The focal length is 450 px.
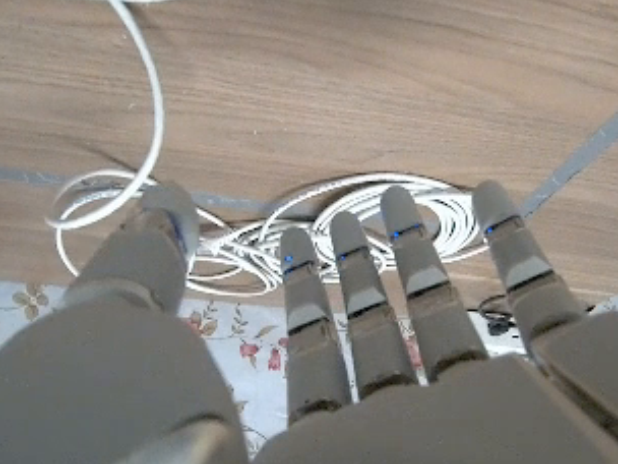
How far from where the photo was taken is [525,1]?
233 mm

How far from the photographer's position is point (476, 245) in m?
0.448

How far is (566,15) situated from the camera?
237 millimetres

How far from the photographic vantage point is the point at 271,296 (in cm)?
60.8

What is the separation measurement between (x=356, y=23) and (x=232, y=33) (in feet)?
0.225

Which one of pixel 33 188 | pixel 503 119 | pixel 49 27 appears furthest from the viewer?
pixel 33 188

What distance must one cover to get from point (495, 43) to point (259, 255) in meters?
0.269

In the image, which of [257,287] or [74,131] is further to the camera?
[257,287]

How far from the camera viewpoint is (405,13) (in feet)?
0.798

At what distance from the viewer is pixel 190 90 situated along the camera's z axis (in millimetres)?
301

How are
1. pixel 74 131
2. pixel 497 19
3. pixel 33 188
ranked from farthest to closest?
1. pixel 33 188
2. pixel 74 131
3. pixel 497 19

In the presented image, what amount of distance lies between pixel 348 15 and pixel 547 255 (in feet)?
1.119

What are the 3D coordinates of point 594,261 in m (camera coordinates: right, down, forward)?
(0.306, 0.030, 0.470)

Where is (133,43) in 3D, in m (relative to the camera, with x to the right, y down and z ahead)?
(-0.100, -0.097, 0.274)

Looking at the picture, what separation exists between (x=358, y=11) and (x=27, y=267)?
0.530m

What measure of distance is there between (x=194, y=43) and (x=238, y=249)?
23.5 centimetres

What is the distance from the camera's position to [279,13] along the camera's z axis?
0.249 metres

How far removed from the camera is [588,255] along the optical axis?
1.505ft

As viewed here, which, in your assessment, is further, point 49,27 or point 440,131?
point 440,131

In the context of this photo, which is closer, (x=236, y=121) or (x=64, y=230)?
(x=236, y=121)

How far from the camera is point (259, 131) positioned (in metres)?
0.331

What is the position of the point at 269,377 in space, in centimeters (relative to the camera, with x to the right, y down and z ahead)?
(-5.3, 18.4, 60.7)

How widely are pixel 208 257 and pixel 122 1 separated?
0.869 ft
